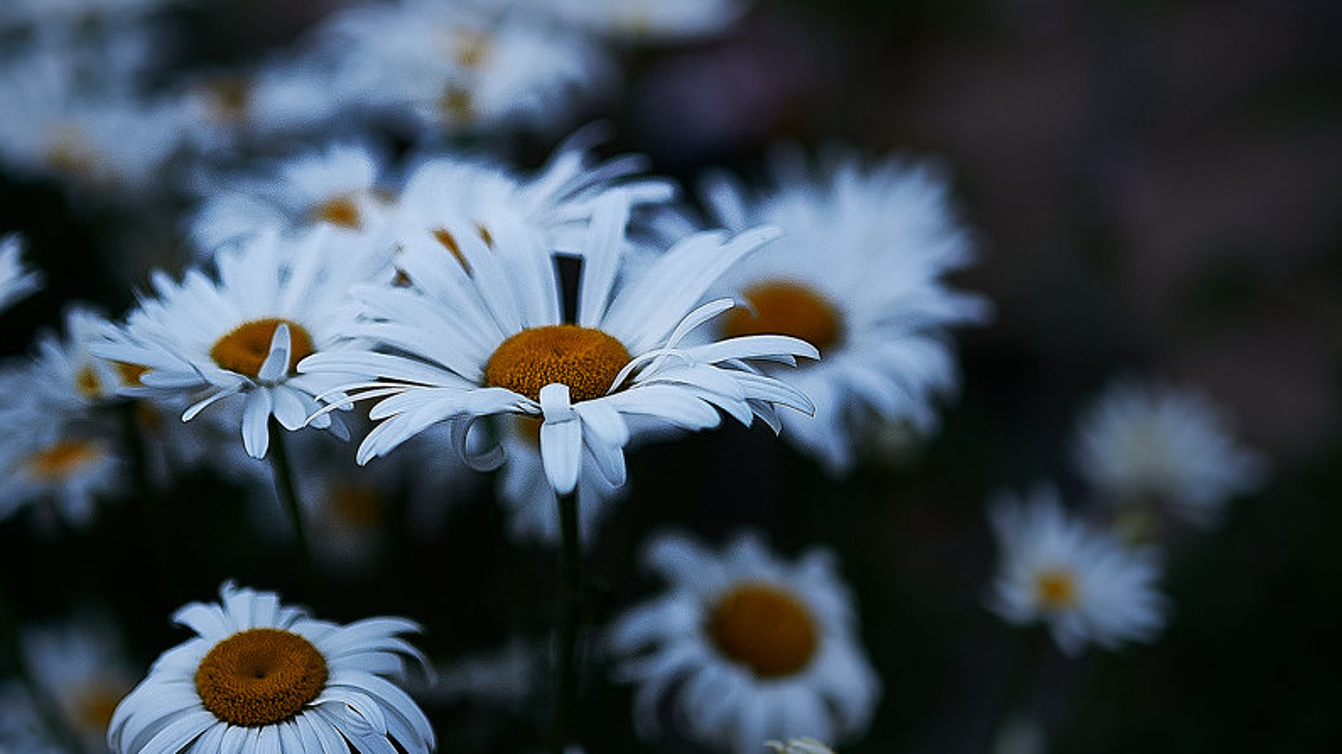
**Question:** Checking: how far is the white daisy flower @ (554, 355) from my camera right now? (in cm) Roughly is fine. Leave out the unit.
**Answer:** 25

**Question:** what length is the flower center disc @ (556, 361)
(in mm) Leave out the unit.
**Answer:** 20

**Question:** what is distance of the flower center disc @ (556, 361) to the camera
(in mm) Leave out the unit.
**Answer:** 252

